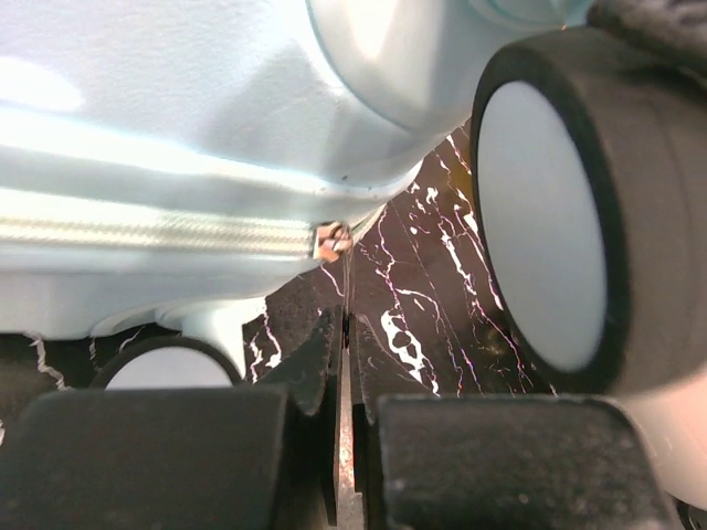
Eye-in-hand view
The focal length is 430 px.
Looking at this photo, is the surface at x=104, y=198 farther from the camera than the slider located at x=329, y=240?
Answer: No
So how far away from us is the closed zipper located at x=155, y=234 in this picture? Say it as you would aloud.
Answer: Ten centimetres
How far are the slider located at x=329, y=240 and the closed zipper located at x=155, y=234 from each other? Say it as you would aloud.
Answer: Four centimetres
